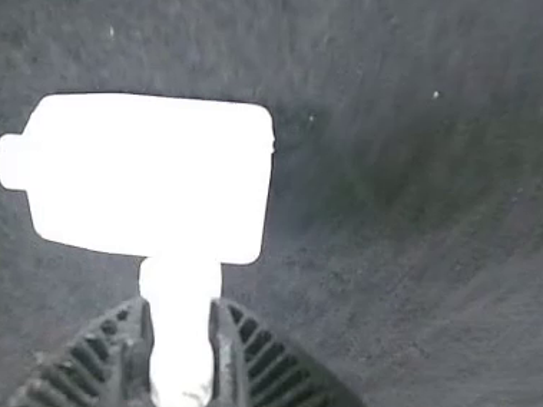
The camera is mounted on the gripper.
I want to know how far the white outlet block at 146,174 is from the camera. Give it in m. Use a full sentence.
In camera coordinates, the white outlet block at 146,174 has a depth of 0.129 m.

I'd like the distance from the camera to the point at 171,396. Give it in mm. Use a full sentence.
From where the picture was taken, the point at 171,396 is about 117 mm away.

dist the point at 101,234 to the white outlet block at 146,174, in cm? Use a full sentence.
A string stretched from the point at 101,234 to the white outlet block at 146,174 would measure 1.8 cm.

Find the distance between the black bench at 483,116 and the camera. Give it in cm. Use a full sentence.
The camera sees the black bench at 483,116 at a depth of 13.6 cm.

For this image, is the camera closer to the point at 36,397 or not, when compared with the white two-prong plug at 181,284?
yes

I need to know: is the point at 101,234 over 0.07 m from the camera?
yes

